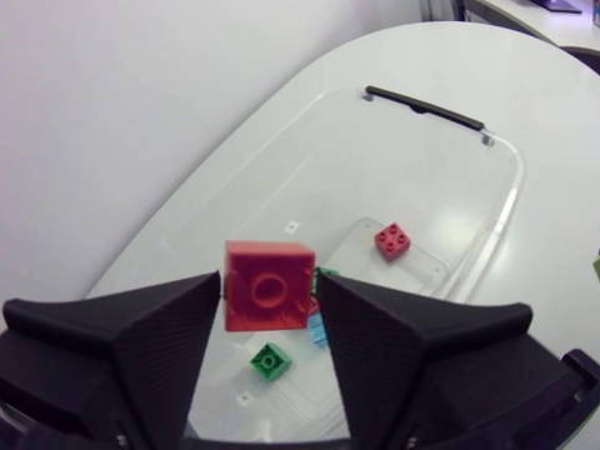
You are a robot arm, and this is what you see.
I wonder if the red brick at (269, 284) is further away from the camera than the point at (495, 179). Write 1 for yes and 0 for no.
0

Range to the point at (220, 28)? (Unit: cm)
about 42.9 centimetres

Give the 3D distance separating the point at (446, 228) and the red brick at (269, 284). (Unit: cm)
about 29.4 centimetres

